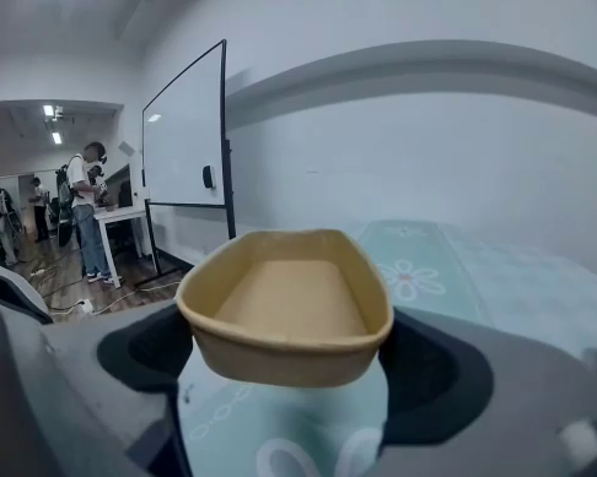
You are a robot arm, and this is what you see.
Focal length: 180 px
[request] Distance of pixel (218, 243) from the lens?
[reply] Its depth is about 144.7 cm.
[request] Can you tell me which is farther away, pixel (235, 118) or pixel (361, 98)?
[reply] Pixel (235, 118) is deeper.
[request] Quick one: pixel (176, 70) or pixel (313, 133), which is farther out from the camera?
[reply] The farther one is pixel (176, 70).
